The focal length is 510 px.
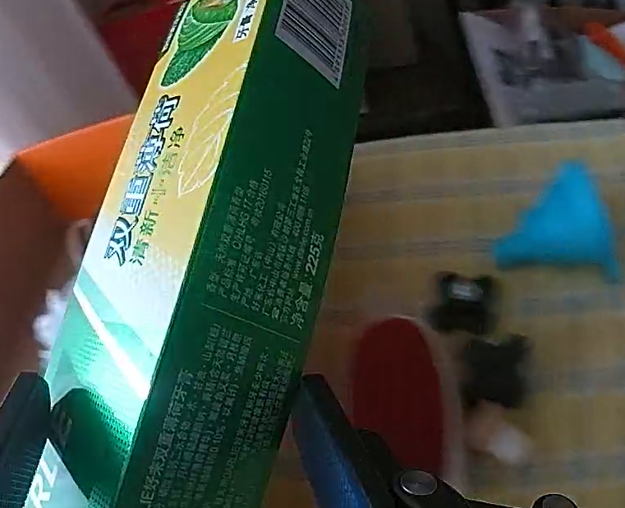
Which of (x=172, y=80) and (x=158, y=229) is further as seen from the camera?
(x=172, y=80)

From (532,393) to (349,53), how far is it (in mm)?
211

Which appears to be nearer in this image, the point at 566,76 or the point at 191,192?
the point at 191,192

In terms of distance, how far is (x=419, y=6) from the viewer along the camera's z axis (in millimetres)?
909

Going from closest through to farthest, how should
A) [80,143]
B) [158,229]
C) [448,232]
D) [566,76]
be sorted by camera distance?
1. [158,229]
2. [448,232]
3. [80,143]
4. [566,76]

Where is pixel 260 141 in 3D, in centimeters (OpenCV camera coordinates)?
(-1.0, -2.3, 10.3)

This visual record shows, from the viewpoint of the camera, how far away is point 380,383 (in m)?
0.26

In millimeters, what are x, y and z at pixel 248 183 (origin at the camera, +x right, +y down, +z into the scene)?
(-13, -14, 100)

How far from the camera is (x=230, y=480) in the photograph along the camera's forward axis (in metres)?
0.10

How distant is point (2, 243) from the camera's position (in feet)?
1.20

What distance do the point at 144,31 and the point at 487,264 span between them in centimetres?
53.7

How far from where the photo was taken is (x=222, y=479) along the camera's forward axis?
0.318ft

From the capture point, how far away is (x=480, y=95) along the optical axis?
2.096ft

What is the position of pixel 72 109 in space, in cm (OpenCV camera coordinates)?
(-27.3, -17.2, 52.5)

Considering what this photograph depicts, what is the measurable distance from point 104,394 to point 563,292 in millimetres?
272

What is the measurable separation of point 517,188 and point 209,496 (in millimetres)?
307

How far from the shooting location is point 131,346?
0.306ft

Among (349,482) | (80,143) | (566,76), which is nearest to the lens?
(349,482)

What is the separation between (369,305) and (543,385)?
119 millimetres

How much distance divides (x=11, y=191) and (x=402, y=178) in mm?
325

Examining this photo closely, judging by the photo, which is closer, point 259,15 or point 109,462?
point 109,462

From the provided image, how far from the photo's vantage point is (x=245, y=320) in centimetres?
9.9

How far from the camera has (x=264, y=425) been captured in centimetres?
10.4
